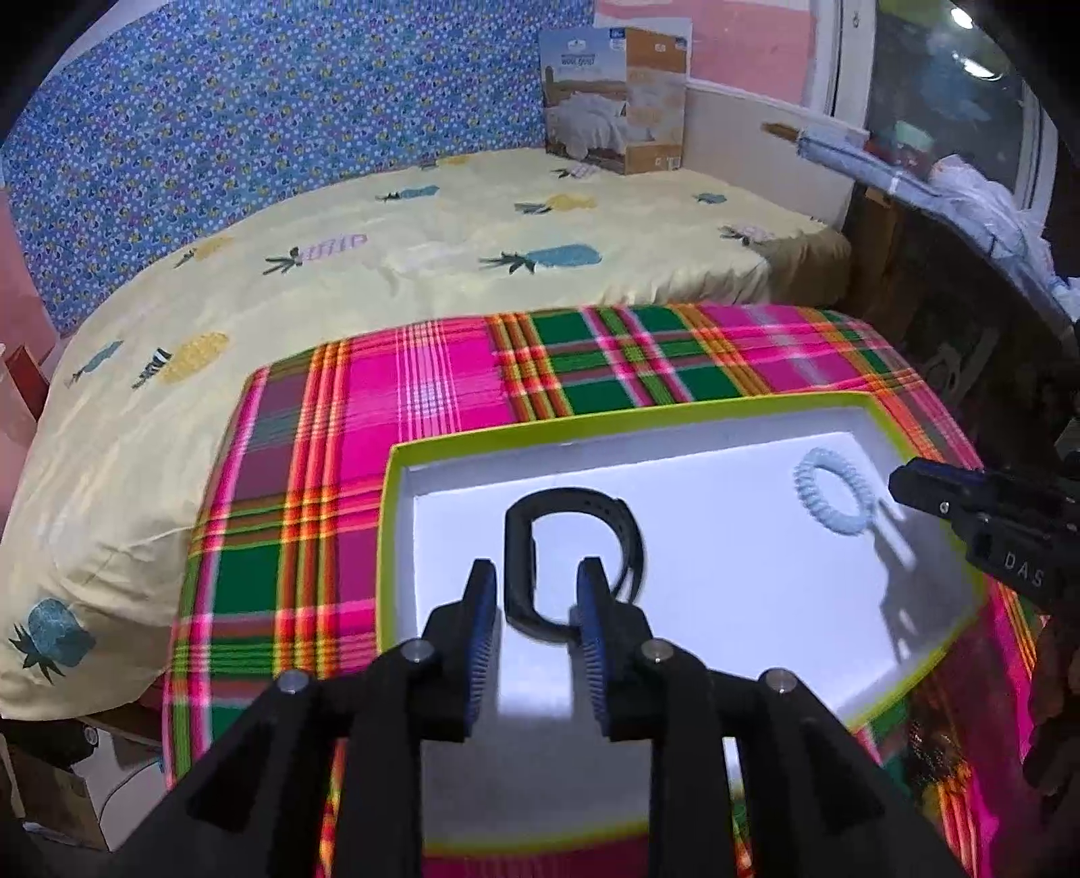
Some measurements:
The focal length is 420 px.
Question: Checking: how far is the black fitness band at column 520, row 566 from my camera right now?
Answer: It's 0.147 metres away.

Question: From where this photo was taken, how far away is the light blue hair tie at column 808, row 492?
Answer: The camera is 0.180 metres from the light blue hair tie at column 808, row 492.

